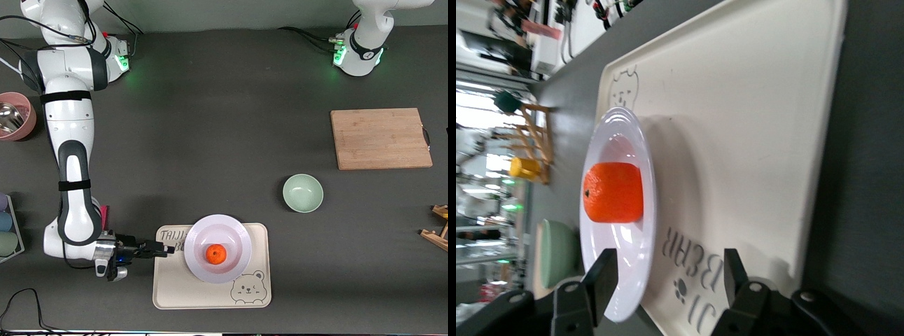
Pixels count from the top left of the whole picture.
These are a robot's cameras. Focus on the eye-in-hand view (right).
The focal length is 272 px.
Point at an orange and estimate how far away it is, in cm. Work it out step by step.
Position in the image: (613, 193)
Opposite edges: (613, 162), (613, 222)
Apparent size = 222 − 162 = 60 px
Real size ≈ 6.1 cm
Distance from the camera = focal length × real size ÷ apparent size = 272 × 6.1 ÷ 60 = 27.7 cm
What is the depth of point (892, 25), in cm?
11.7
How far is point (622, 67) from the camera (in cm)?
38.2
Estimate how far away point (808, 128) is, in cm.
14.5
